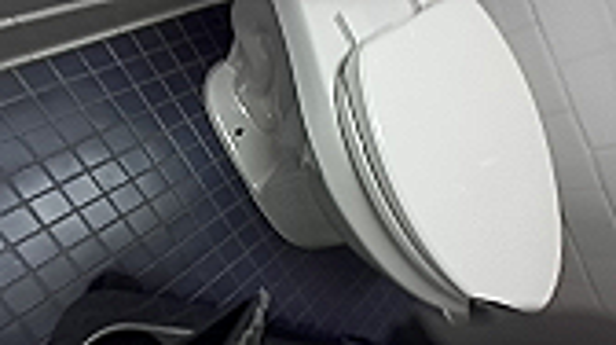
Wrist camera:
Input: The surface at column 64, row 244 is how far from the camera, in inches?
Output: Estimated at 22.2 in.
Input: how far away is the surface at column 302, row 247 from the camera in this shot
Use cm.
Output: Roughly 81.0 cm from the viewpoint.
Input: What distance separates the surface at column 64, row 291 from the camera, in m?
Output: 0.553 m.
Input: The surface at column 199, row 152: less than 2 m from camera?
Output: yes
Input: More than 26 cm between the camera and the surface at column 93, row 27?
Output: yes
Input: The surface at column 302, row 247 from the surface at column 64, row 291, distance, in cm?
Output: I'd say 47.9 cm.
